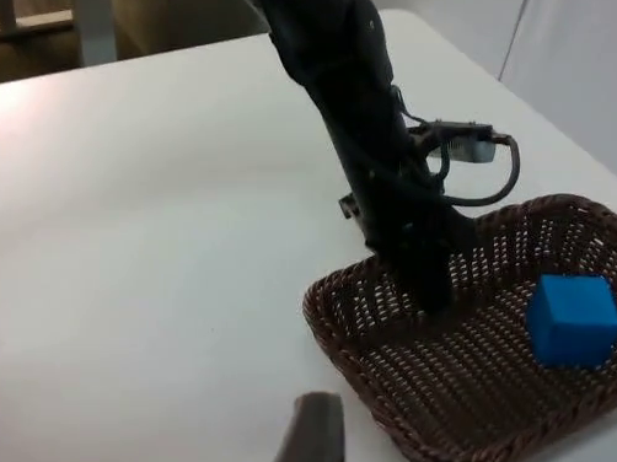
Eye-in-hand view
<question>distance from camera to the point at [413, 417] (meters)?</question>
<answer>0.582 m</answer>
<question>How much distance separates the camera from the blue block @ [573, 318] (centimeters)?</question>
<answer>58.7 cm</answer>
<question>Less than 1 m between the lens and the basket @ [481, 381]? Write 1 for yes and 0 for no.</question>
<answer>1</answer>
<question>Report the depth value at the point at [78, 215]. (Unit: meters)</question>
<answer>0.722 m</answer>
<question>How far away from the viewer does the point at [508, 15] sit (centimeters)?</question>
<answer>93.3 cm</answer>
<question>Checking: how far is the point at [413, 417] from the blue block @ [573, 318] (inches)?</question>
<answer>5.7 in</answer>
